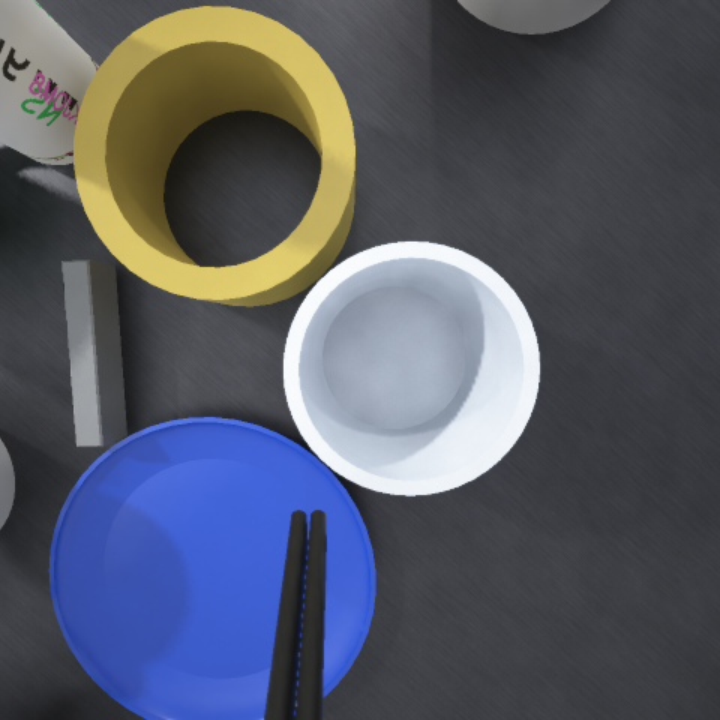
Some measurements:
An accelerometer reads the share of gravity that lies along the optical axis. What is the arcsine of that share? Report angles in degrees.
86
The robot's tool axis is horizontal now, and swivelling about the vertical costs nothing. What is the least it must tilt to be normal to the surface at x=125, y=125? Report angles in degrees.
0
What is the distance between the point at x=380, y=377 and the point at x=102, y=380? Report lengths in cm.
12.1
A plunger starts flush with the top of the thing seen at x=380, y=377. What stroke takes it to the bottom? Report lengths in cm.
5.9
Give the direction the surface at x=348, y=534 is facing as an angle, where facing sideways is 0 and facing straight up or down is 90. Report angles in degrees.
68
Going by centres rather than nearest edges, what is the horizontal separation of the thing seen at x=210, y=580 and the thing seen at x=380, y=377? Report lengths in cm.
13.1
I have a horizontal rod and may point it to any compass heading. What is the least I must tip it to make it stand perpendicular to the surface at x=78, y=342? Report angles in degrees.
90
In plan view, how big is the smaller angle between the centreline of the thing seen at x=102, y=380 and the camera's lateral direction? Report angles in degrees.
88
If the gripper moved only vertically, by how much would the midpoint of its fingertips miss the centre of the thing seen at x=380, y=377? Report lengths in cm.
5.1
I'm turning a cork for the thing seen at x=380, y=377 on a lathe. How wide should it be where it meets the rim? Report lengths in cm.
7.2
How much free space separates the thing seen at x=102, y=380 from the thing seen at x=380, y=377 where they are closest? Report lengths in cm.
8.6
